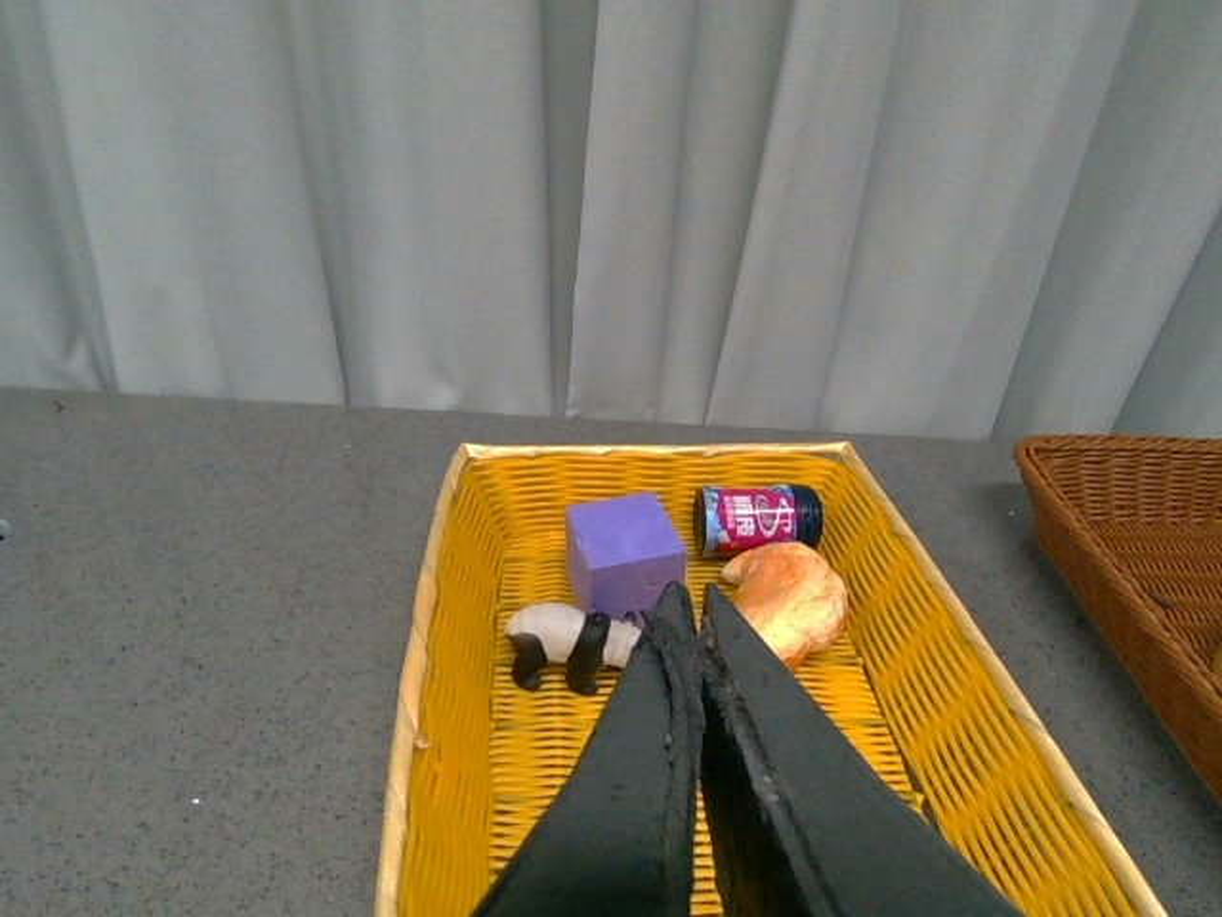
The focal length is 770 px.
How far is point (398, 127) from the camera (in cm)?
55.1
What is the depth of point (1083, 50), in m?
0.519
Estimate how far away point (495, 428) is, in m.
0.656
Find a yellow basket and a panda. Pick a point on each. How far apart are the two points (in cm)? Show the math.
Yellow basket: at (913, 686), depth ~ 40.9 cm
Panda: at (548, 631), depth ~ 40.6 cm
Offset across the image ~ 19.9 cm
Depth offset = 40.9 - 40.6 = 0.3 cm
Total distance = sqrt(offset across the image**2 + depth offset**2) = sqrt(19.9**2 + 0.3**2) = 19.9 cm
